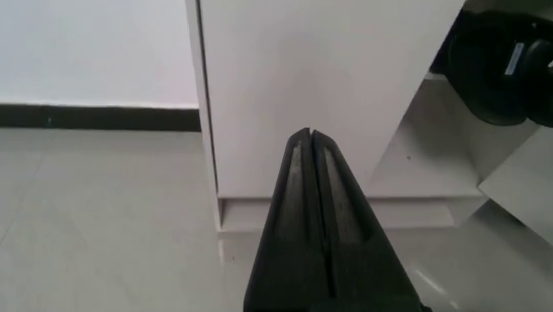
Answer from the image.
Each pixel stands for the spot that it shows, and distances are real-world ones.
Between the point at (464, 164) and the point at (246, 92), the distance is 36.1 centimeters.
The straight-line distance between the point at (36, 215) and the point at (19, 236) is 3.6 centimeters.
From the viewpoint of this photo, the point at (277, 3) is 23.5 centimeters away.
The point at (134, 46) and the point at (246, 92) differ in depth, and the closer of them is the point at (246, 92).
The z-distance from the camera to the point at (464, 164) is 47.7 centimeters.
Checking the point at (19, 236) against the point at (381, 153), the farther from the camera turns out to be the point at (19, 236).
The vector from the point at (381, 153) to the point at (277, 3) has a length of 21.2 centimeters.
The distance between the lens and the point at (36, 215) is 49.7 centimeters.
